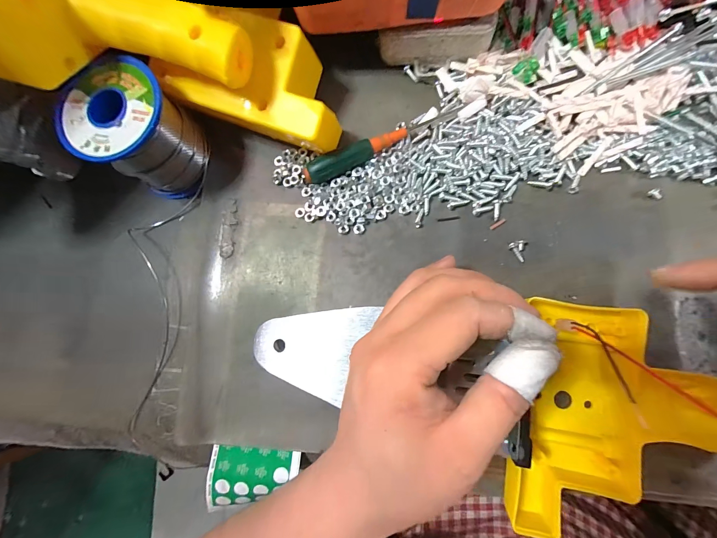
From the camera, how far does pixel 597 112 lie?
0.202 m

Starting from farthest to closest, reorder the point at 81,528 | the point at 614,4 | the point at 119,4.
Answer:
1. the point at 81,528
2. the point at 614,4
3. the point at 119,4

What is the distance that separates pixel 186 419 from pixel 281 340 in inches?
3.25

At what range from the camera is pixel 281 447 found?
0.209 m

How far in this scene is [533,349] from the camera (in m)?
0.118

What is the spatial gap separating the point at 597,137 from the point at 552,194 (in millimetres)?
47

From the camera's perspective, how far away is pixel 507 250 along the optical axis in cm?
20.4

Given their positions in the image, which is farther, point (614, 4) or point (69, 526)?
point (69, 526)

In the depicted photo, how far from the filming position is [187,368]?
8.41 inches

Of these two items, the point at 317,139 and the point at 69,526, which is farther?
the point at 69,526

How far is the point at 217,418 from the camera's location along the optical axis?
0.210m

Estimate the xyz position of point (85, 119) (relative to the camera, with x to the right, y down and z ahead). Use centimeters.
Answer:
(-16.1, -8.8, 18.2)

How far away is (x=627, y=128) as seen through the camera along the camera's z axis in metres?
0.196

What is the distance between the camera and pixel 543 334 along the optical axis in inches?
5.02

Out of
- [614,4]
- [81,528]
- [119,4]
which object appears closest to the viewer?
[119,4]

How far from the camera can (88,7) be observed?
0.164m

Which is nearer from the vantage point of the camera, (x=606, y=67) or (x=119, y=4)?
(x=119, y=4)

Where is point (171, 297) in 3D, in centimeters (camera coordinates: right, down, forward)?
(-13.4, 2.1, 22.2)

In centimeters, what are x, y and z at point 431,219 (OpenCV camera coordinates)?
(5.0, -3.4, 21.3)

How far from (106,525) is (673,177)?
1.567 metres

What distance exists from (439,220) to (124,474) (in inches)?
49.57

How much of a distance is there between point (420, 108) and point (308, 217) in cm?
11.1

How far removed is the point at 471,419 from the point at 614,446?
12.3cm
